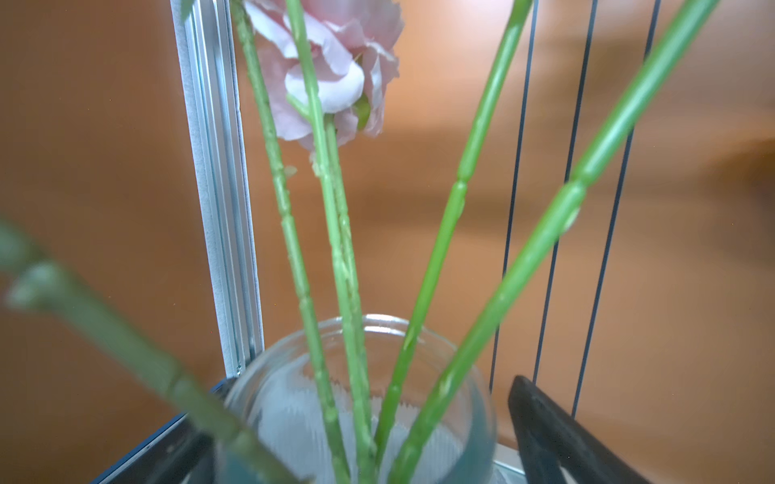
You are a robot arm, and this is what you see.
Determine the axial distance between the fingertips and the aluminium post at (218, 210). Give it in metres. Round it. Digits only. 0.27
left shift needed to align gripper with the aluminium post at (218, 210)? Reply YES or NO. YES
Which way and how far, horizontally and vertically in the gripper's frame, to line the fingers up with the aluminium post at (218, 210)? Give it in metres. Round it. left 0.20, then down 0.04
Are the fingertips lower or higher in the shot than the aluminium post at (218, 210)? lower
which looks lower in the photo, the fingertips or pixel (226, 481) pixel (226, 481)
